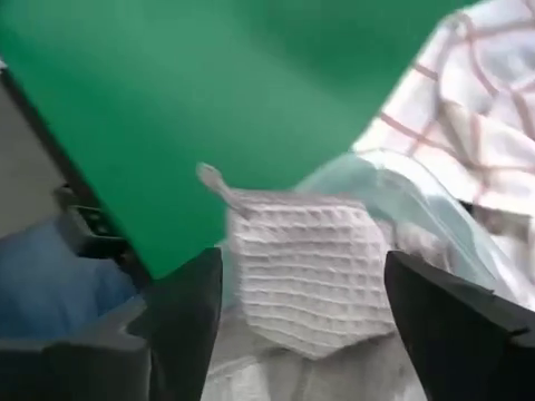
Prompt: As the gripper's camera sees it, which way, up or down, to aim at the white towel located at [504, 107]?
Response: up

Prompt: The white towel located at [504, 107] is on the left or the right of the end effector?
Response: right

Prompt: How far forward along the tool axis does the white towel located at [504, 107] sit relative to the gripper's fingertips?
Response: around 19.0 cm

